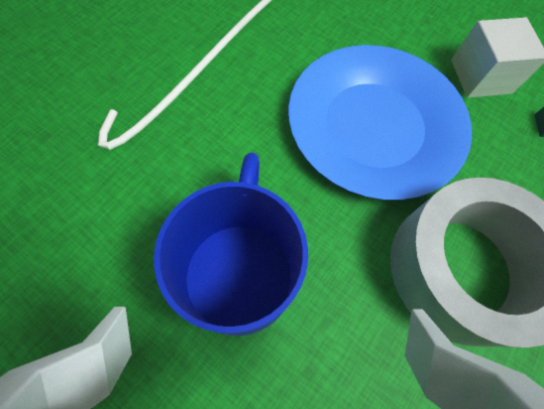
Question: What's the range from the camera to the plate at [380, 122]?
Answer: Approx. 0.316 m

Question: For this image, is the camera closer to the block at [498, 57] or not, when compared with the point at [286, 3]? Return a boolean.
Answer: True

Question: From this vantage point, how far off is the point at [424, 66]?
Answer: Approx. 0.327 m

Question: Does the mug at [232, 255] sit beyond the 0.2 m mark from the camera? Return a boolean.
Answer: True

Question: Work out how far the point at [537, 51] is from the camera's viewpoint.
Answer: Approx. 0.297 m

